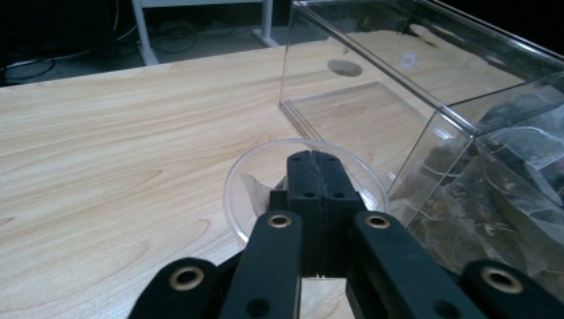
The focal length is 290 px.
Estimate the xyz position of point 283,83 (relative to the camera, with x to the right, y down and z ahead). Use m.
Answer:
(0.003, -0.077, 0.293)

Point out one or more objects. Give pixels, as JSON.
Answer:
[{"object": "clear dish", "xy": [248, 174]}]

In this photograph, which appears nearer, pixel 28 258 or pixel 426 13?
pixel 28 258

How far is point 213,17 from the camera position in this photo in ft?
6.030

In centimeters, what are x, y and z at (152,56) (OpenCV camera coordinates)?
(-65.0, -52.0, 145.2)

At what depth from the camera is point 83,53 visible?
1.464 meters

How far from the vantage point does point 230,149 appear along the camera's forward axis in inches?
10.50

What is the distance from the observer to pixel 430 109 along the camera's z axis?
15.4 centimetres

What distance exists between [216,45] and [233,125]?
1.557m

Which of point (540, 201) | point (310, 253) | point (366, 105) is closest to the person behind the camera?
point (310, 253)

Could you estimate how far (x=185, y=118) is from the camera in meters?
0.289

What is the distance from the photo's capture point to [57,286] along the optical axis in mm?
169

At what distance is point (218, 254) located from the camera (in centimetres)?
19.5

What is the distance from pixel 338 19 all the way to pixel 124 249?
26.8cm

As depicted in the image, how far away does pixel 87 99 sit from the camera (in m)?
0.292

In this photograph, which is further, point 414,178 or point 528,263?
point 414,178

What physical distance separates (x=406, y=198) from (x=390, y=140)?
0.129 ft

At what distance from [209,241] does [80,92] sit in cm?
22.6
